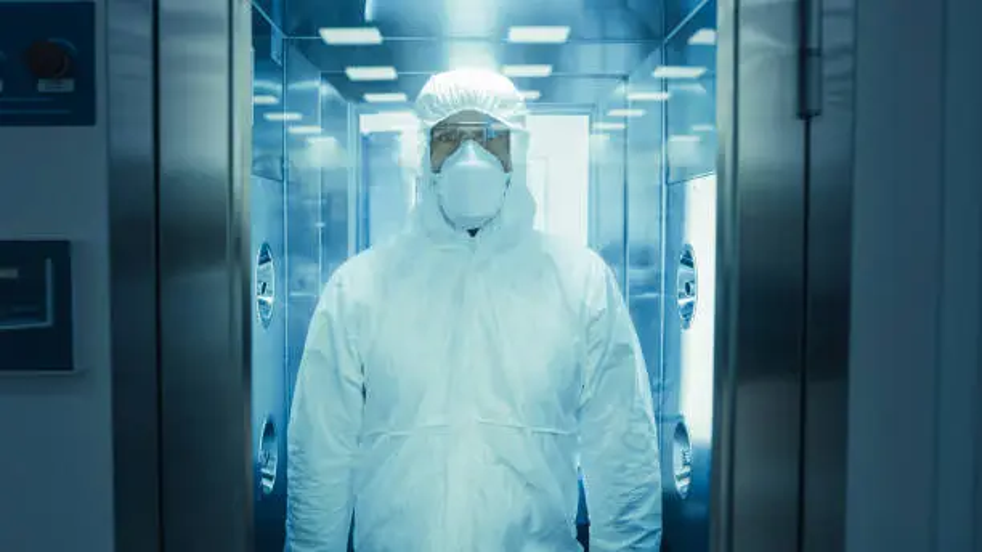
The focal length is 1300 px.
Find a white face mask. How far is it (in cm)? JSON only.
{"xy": [470, 186], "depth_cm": 227.6}
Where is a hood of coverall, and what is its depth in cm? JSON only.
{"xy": [498, 108], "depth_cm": 234.1}
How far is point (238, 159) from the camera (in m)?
1.743
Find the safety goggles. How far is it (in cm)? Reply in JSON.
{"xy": [474, 132], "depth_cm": 234.5}
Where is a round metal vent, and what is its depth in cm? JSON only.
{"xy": [265, 284], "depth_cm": 231.1}
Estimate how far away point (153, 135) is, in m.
1.694
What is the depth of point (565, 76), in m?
2.601
